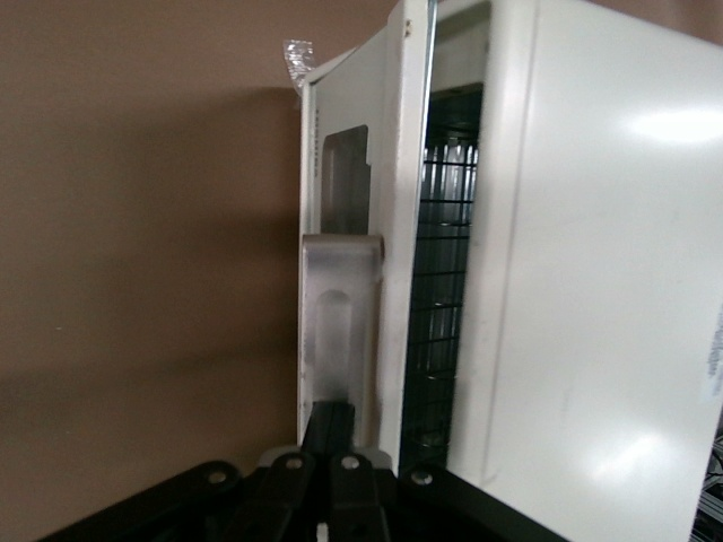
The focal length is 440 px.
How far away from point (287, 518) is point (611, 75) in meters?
0.168

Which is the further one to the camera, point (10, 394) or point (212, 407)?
point (212, 407)

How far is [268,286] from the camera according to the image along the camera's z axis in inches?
12.81

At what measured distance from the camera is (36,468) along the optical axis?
27.7cm

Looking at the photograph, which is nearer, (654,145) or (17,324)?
(654,145)

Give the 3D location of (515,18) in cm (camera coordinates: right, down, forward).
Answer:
(4.4, -7.6, 12.9)

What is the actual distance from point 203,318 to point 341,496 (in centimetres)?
24.3

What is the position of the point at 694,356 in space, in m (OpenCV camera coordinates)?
(0.169, 0.044, 0.223)

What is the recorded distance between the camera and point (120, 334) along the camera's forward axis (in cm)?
28.4

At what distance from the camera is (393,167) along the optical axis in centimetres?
13.1

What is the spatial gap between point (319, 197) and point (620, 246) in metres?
0.169

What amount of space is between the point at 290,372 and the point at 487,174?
0.850 ft

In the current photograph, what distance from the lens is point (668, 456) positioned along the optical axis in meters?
0.234

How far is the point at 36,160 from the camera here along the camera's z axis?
0.799ft

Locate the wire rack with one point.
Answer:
[445,260]

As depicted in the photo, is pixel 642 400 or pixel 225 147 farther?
pixel 225 147

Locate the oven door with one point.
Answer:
(351, 226)

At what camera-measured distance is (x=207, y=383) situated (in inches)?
12.55

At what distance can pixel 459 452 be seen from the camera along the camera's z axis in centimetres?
15.6
